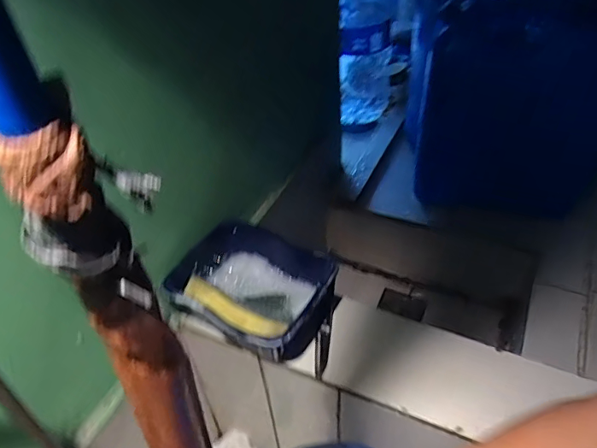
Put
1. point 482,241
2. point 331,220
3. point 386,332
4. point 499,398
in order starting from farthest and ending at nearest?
point 331,220, point 482,241, point 386,332, point 499,398

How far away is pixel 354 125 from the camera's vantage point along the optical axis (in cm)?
135.8

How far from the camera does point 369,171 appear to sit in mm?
1207

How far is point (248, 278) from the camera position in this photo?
70.8 centimetres

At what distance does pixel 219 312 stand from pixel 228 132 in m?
0.51

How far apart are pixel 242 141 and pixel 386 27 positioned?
466 millimetres

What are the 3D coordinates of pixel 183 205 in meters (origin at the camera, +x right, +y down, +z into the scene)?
(-0.263, -0.042, 1.103)

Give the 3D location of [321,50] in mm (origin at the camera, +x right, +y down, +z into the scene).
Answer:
(46, -346, 967)

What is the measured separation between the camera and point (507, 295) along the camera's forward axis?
1.13 m

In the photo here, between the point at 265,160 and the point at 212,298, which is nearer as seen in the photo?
the point at 212,298

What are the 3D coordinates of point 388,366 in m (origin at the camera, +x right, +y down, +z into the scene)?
(0.114, 0.182, 0.616)

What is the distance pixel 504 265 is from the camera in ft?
3.50

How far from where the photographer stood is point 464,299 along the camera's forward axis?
1182 mm

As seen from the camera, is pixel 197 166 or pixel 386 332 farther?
pixel 197 166

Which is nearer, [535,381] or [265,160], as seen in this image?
[535,381]

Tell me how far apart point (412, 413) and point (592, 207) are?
806 mm

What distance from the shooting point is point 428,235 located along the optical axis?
108.9cm

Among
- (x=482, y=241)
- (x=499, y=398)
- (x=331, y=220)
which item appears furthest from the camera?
(x=331, y=220)

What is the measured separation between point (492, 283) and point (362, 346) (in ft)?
2.00

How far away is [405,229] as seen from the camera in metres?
1.10

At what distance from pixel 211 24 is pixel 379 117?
0.64 meters

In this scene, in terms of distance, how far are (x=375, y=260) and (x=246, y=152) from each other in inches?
16.82

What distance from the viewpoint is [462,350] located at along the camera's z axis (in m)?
0.63
